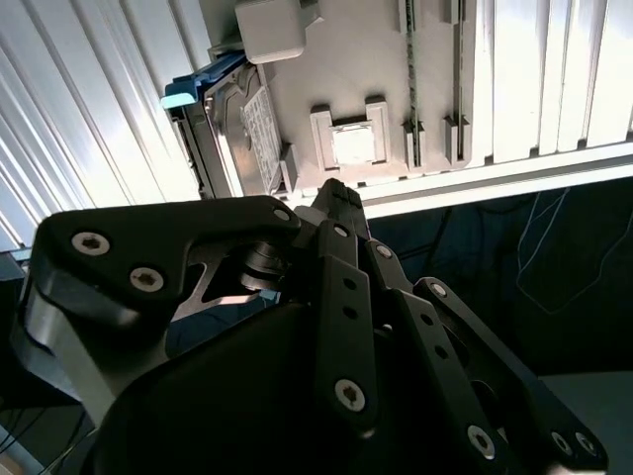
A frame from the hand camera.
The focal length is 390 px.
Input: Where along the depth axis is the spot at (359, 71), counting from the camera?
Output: 0.318 metres.
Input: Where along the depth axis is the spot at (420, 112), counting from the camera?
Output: 0.333 metres.
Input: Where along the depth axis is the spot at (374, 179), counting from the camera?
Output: 0.375 metres.
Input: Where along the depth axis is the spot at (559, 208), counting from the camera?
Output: 1.276 metres.
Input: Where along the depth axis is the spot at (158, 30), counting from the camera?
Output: 0.317 metres.
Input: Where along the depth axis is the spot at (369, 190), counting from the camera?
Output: 0.387 metres.
